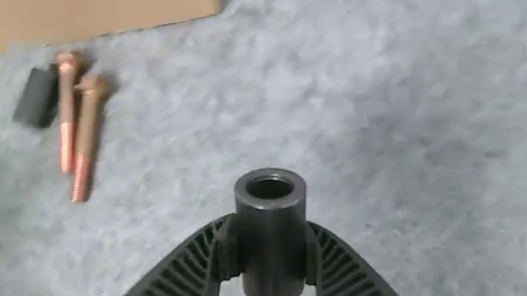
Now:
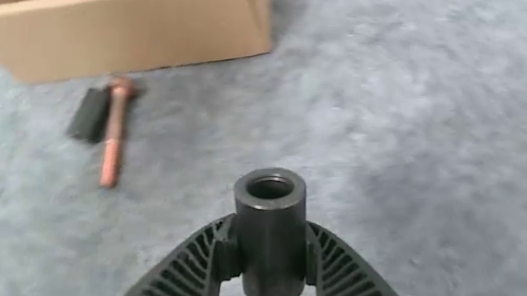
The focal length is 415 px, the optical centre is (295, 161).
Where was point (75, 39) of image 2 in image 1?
[2, 16]
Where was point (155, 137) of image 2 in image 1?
[107, 115]
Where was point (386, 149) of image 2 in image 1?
[345, 115]
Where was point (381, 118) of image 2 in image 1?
[340, 81]
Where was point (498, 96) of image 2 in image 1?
[458, 50]
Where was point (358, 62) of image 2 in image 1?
[313, 19]
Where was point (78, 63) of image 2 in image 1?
[12, 39]
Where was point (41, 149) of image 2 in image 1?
out of view
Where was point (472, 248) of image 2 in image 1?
[430, 210]
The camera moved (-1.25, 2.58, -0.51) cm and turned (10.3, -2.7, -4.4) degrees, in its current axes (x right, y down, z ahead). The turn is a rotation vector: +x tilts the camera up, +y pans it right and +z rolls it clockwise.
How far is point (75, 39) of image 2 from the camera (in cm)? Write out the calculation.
Same point in image 1: (2, 16)
Lens distortion: small
Without the rotation = (2, 16) rotated by (-10.3, 2.7, 4.4) degrees = (52, 79)
Shift in y = 79 - 39 = 40 px
Pixels from centre = 79 - 161 = -82 px
Depth = (focal length · move down - pixels from centre · move ahead) / shift = (415 · 2.58 - (-82) · (-0.51)) / 40 = (1070.7 - 41.82) / 40 = 1028.88 / 40 = 25.7 cm
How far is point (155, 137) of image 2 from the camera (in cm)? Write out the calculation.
Same point in image 1: (107, 115)
Lens distortion: small
Without the rotation = (107, 115) rotated by (-10.3, 2.7, 4.4) degrees = (132, 177)
Shift in y = 177 - 137 = 40 px
Pixels from centre = 177 - 161 = 16 px
Depth = (focal length · move down - pixels from centre · move ahead) / shift = (415 · 2.58 - 16 · (-0.51)) / 40 = (1070.7 - (-8.16)) / 40 = 1078.86 / 40 = 27.0 cm
